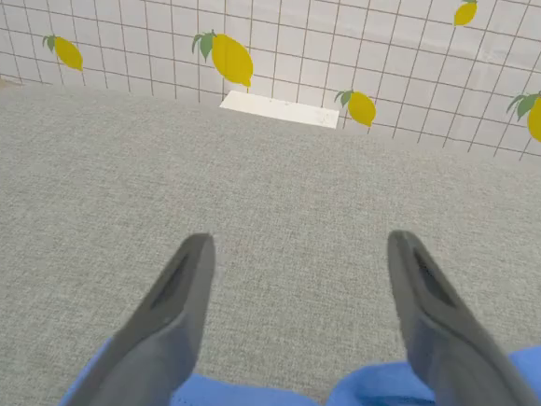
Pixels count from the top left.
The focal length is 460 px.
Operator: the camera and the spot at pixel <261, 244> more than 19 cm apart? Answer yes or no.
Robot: yes
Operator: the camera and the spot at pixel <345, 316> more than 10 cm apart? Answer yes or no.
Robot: yes
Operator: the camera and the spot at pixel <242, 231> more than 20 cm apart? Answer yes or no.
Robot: yes
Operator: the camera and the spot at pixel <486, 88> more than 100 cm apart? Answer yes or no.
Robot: no
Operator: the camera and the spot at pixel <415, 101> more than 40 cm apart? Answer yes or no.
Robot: yes
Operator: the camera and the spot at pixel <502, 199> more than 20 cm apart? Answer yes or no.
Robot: yes
